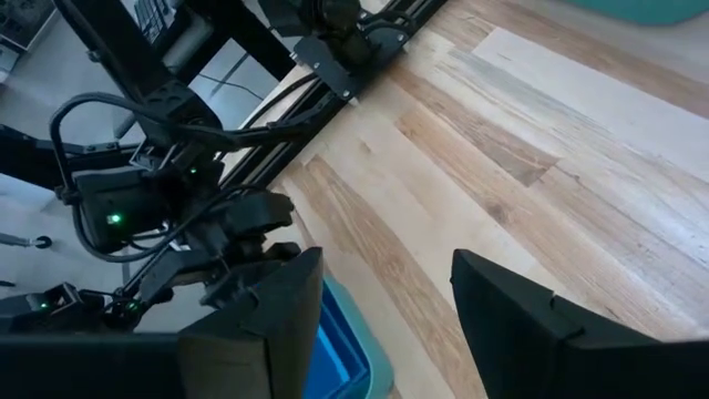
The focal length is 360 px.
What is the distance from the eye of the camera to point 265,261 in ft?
1.21

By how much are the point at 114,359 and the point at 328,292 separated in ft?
1.17

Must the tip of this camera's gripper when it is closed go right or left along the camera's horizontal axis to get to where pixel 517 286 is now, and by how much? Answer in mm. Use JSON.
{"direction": "right", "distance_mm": 25}

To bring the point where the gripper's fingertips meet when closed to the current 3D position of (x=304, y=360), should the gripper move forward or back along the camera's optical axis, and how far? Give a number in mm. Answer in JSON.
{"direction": "back", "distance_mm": 25}

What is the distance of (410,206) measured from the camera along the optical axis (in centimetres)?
41.7

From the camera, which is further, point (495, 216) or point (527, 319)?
point (495, 216)

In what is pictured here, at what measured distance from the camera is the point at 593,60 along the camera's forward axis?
0.36m

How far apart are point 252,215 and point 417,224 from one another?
0.18m

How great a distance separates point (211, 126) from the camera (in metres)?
0.36

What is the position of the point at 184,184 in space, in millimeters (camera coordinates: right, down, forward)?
(-174, -18, 367)

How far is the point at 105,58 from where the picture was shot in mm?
306

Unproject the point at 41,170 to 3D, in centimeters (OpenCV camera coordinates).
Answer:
(-35.6, -3.6, 40.5)

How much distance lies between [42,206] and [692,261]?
4.96 metres

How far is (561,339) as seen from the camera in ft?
0.19

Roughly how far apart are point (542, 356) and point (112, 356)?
6.4 cm

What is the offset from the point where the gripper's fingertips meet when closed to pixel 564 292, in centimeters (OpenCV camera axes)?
(16.7, 5.8, 19.3)

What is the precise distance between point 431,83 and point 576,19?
17.0 centimetres

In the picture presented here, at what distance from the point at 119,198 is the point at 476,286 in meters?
0.34

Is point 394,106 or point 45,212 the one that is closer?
point 394,106

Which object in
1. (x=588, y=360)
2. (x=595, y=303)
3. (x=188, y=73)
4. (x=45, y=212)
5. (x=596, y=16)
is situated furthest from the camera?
(x=45, y=212)

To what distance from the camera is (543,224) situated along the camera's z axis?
13.05 inches

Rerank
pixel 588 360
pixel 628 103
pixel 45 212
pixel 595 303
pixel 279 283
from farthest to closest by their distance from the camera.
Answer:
1. pixel 45 212
2. pixel 628 103
3. pixel 595 303
4. pixel 279 283
5. pixel 588 360

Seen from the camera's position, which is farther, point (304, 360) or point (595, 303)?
point (595, 303)

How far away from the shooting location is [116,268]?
249.6 cm

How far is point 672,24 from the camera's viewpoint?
0.34m

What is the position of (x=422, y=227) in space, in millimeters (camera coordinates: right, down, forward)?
(75, 28, 398)

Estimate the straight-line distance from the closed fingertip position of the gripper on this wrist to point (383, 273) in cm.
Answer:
30.0
